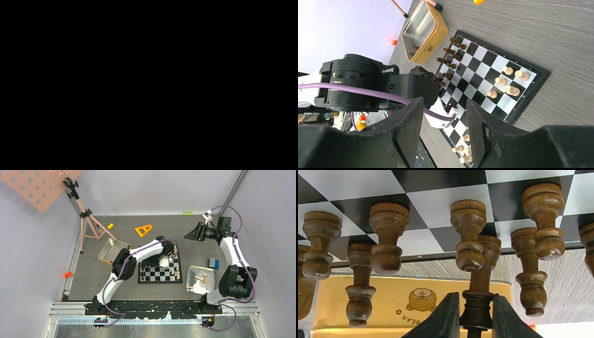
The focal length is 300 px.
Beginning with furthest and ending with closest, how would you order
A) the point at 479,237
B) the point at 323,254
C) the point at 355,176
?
the point at 479,237 > the point at 323,254 > the point at 355,176

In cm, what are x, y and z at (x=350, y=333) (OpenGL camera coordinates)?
(-7.6, -6.4, -25.0)

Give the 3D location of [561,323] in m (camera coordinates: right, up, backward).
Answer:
(0.232, -0.139, -0.578)

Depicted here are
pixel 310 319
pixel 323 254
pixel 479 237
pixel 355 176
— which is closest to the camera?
pixel 355 176

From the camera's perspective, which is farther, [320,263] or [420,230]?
[420,230]

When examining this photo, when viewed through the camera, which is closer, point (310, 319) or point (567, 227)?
point (567, 227)

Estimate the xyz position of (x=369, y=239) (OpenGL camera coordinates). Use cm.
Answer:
(-3.9, 0.7, -16.0)

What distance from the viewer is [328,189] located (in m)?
0.118

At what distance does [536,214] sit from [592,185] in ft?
0.081

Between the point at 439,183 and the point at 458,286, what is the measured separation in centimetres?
17.7

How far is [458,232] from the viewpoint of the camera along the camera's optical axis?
0.127 m

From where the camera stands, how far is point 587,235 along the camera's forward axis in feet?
0.460

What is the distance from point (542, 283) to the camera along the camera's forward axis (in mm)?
140

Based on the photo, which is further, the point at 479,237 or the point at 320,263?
the point at 479,237

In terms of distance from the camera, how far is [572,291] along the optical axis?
0.332 meters

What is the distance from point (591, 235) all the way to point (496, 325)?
0.244 ft

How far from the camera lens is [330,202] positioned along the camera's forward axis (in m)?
0.127

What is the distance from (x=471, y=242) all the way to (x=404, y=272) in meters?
0.152

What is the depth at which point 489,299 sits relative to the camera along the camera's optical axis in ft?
0.460

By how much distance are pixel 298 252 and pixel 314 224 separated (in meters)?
0.043

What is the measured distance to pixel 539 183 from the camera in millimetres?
111

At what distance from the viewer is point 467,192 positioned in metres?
0.118

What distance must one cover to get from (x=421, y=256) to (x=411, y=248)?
0.047 feet
